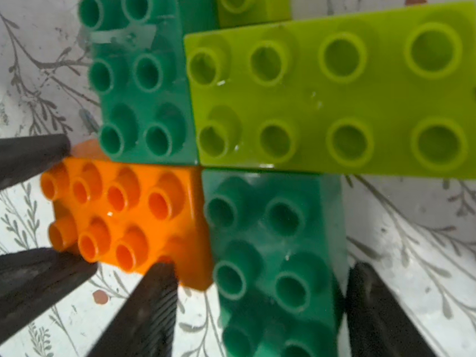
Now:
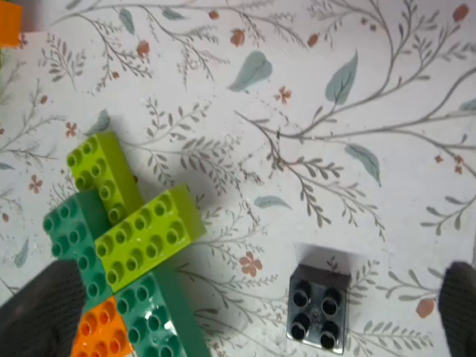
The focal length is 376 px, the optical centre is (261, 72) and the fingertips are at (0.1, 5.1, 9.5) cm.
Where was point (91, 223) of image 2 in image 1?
out of view
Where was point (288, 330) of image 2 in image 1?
out of view
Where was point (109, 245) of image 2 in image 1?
[225, 63]
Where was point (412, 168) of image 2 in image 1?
out of view
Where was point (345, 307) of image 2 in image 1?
out of view
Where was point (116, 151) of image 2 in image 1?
out of view
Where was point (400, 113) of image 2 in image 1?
out of view
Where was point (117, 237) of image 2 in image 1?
[256, 57]
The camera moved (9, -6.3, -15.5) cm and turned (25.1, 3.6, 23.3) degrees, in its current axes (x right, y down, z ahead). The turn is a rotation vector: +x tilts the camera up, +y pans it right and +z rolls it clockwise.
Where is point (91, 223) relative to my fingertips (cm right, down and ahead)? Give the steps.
In image 1: out of view, so can't triangulate
Depth by eye ≈ 24.8 cm
Right of the camera ≈ -11.2 cm
Down from the camera ≈ 9.3 cm
Offset = (right, down, depth) - fingertips = (-11.2, 9.3, 24.8) - (0.1, 5.1, 9.5) = (-11.3, 4.2, 15.3) cm
Between the fingers? no
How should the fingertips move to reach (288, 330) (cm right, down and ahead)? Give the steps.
In image 1: out of view, so can't triangulate
Depth by eye ≈ 21.3 cm
Right of the camera ≈ 1.5 cm
Down from the camera ≈ 13.7 cm
Offset = (right, down, depth) - fingertips = (1.5, 13.7, 21.3) - (0.1, 5.1, 9.5) = (1.4, 8.6, 11.8) cm
Between the fingers? no
